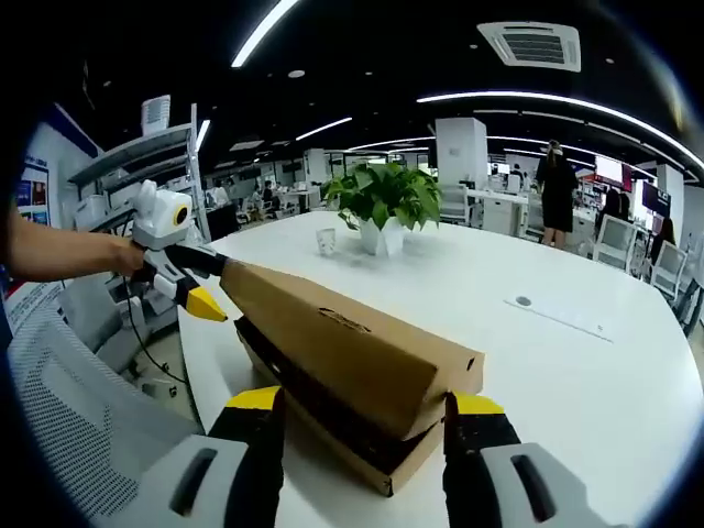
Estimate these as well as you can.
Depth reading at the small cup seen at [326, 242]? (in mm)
775
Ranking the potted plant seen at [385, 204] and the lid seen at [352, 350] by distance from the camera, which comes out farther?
potted plant
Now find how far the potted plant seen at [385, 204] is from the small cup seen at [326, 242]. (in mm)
254
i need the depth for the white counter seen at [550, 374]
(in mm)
249
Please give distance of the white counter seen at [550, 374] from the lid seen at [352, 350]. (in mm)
344
